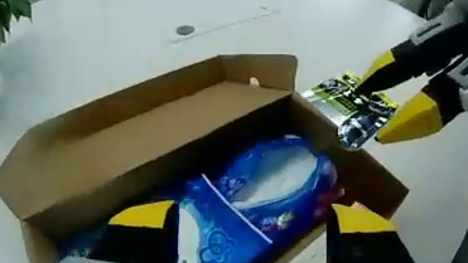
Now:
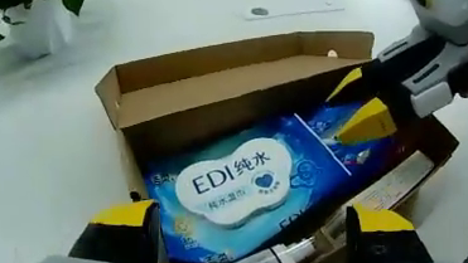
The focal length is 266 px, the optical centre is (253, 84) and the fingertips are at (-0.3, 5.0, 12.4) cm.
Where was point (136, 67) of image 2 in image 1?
[48, 127]
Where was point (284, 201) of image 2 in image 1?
out of view
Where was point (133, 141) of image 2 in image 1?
[38, 226]
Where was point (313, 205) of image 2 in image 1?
out of view
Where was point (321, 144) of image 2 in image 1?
[231, 209]
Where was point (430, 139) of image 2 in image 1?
[373, 187]
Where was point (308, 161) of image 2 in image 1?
[219, 231]
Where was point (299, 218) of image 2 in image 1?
out of view
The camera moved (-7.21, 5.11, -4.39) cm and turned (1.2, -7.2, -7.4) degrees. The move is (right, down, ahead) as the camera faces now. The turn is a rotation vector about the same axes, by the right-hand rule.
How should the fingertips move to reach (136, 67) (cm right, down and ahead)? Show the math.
Same point in image 1: (48, 127)
Lens distortion: too large to triangulate
Depth ≈ 33.2 cm
Right of the camera ≈ -15.6 cm
Down from the camera ≈ -2.3 cm
From the fingertips = (right, down, depth) - fingertips = (-15.6, -2.3, 33.2) - (-0.3, 5.0, 12.4) = (-15.3, -7.3, 20.8) cm
Would closing now pinch that exact spot? no
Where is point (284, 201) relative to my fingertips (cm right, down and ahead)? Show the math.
Same point in image 1: out of view, so can't triangulate
Depth ≈ 20.9 cm
Right of the camera ≈ 2.7 cm
Down from the camera ≈ 10.0 cm
From the fingertips = (right, down, depth) - fingertips = (2.7, 10.0, 20.9) - (-0.3, 5.0, 12.4) = (3.0, 5.0, 8.5) cm
Would closing now pinch that exact spot? no
